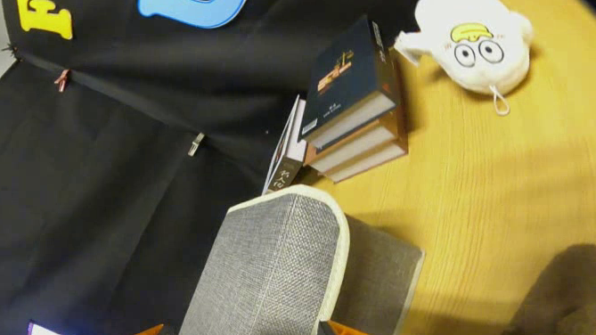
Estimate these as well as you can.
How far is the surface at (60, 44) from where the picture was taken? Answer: 0.790 meters
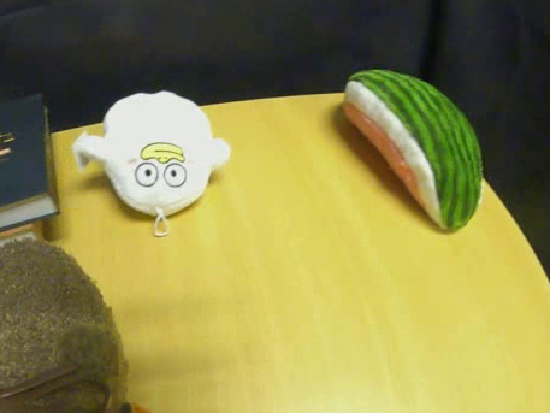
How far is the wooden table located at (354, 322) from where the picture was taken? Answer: 0.412 meters
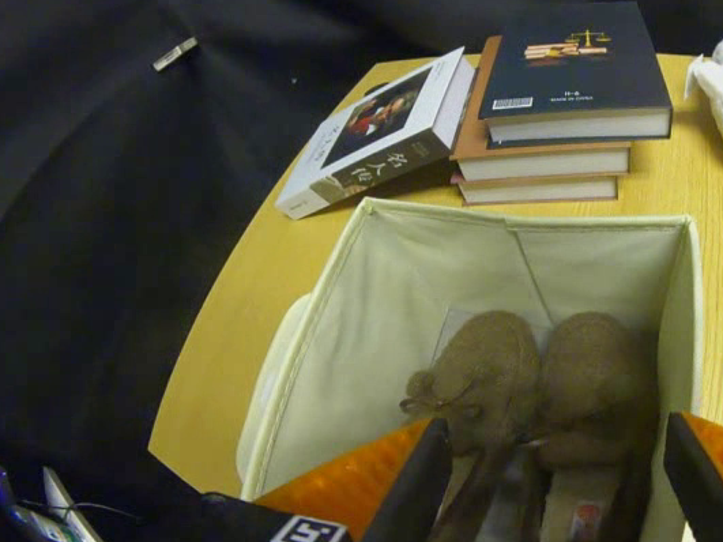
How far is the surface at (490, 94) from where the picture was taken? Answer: 0.361 meters
